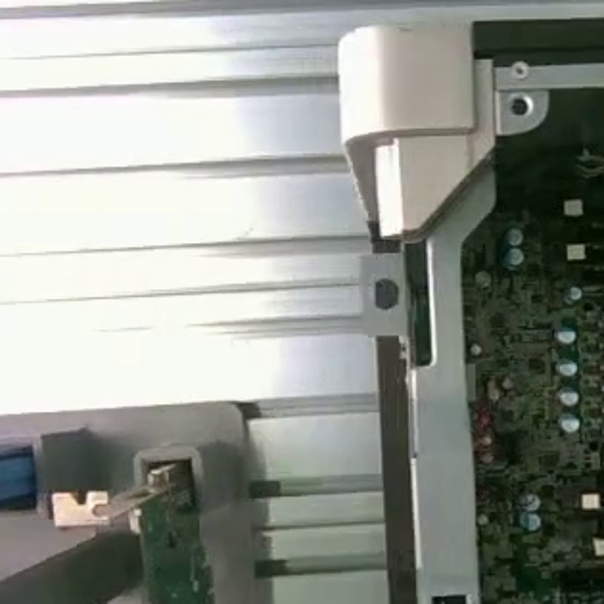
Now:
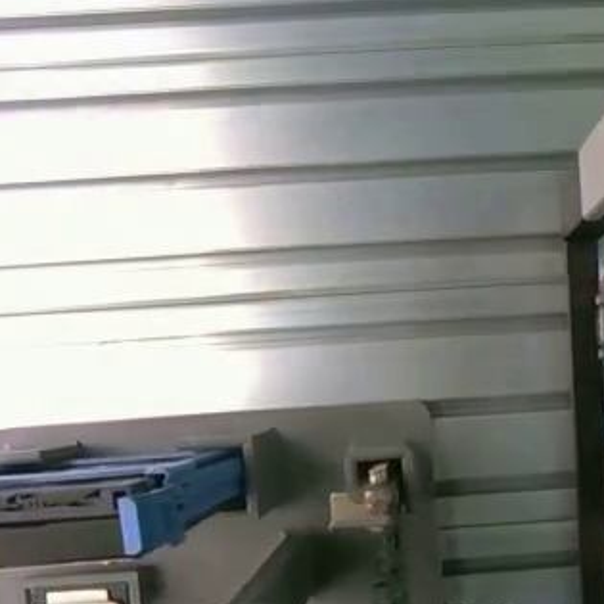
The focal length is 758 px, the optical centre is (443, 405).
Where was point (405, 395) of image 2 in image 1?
[219, 396]
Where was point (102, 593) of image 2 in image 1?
out of view
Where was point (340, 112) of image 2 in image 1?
[153, 112]
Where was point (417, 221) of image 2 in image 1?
[230, 222]
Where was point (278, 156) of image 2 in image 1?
[92, 156]
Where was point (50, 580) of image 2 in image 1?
out of view
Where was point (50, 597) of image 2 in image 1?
out of view
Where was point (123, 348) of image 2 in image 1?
out of view
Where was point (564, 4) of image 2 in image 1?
[378, 5]
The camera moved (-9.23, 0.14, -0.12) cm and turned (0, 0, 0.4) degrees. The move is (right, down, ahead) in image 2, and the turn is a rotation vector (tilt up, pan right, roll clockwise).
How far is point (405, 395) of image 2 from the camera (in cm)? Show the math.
Same point in image 1: (219, 396)
Lens distortion: small
With the camera's turn undone = (219, 396) rotated by (0, 0, -0.4) degrees = (219, 398)
Shift in x = 219 − 405 = -186 px
Pixels from centre = 219 − 443 = -224 px
Depth = (focal length × move right − pixels from centre × move ahead) / shift = (758 × (-9.23) − (-224) × (-0.12)) / (-186) = (-6996.34 − 26.88) / (-186) = -7023.22 / (-186) = 37.8 cm
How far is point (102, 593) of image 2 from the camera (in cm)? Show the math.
Same point in image 1: out of view, so can't triangulate
Estimated depth ≈ 35.3 cm
